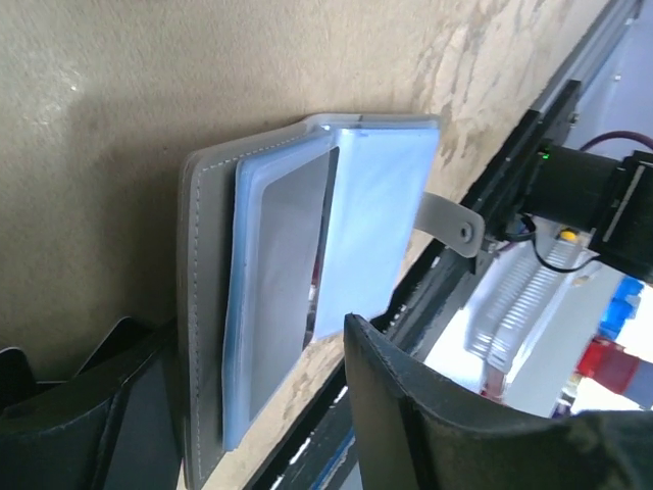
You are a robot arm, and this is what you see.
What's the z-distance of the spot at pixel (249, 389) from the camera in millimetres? 142 millimetres
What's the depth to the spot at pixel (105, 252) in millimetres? 111 millimetres
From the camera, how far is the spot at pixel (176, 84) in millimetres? 109 millimetres
